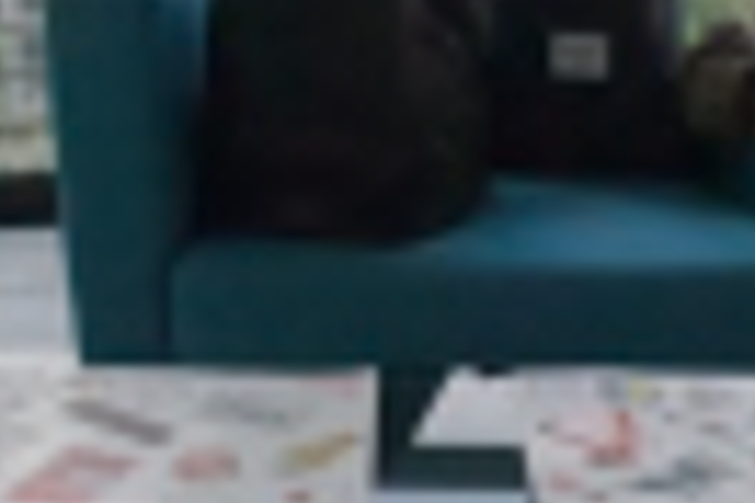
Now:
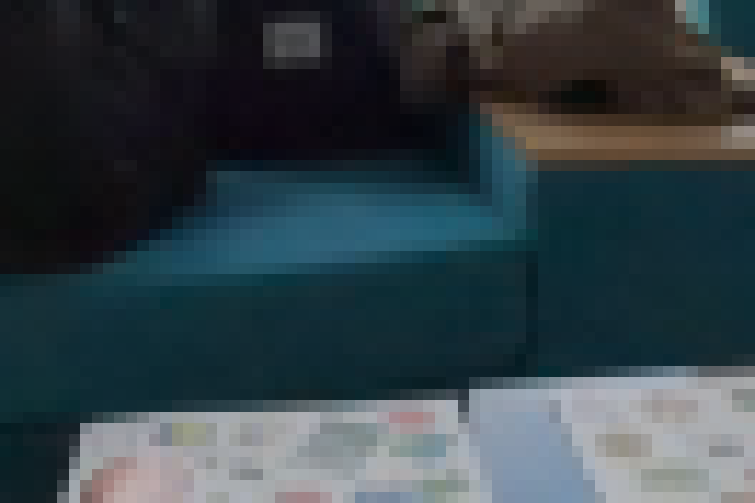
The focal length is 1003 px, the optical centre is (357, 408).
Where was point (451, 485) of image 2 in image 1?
out of view
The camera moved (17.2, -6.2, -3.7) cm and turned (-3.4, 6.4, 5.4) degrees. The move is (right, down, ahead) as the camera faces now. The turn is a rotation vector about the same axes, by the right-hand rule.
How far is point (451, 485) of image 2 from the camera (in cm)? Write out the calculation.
Match in image 1: out of view, so can't triangulate
Depth by eye ~ 48.6 cm
